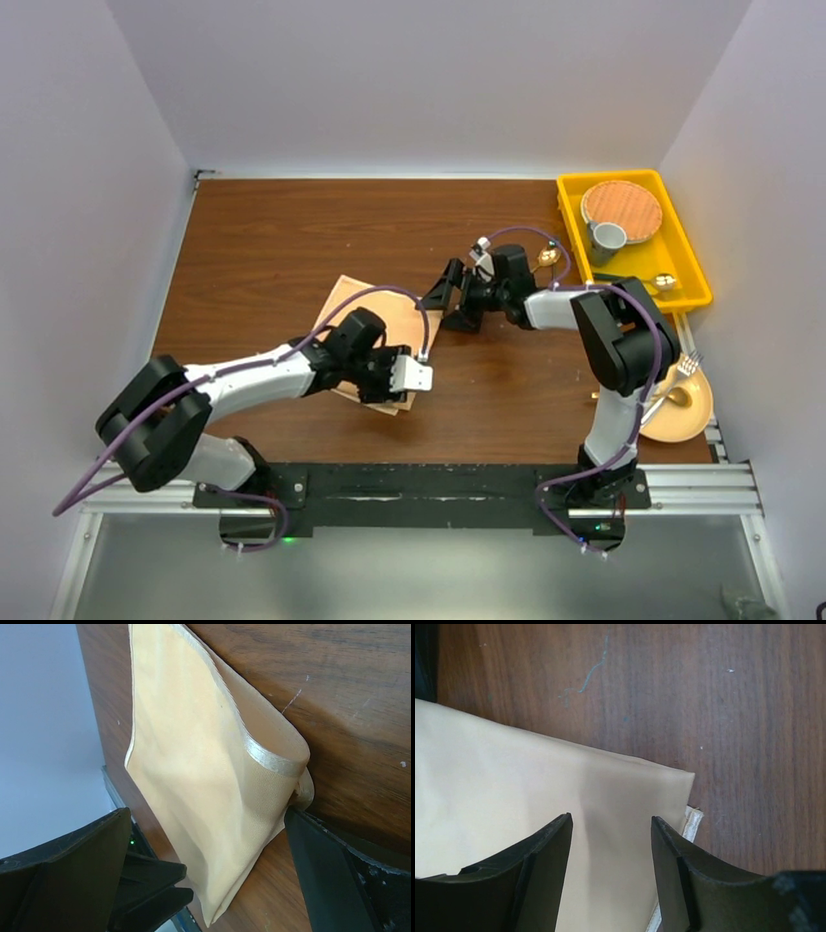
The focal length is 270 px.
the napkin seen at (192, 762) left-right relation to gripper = left
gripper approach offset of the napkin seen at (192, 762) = 8.2cm
